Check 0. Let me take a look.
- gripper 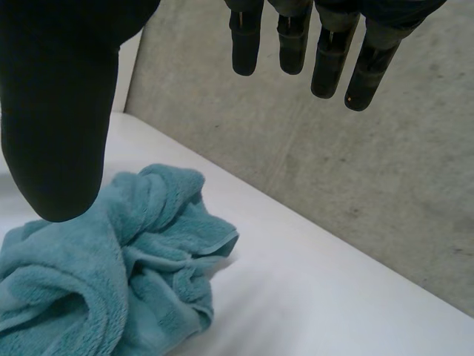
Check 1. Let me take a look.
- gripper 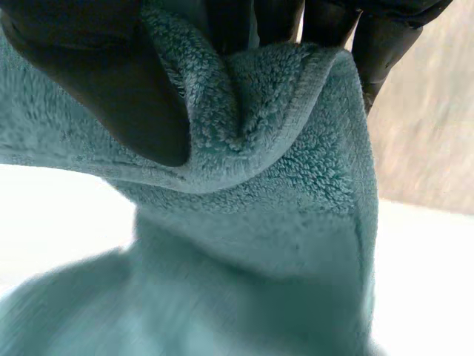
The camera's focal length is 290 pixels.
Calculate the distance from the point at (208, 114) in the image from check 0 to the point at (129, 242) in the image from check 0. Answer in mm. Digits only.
567

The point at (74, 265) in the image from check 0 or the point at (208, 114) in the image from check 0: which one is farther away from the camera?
point at (208, 114) in the image from check 0

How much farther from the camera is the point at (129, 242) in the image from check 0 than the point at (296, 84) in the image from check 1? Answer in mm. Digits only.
231

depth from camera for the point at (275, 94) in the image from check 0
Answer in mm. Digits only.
719

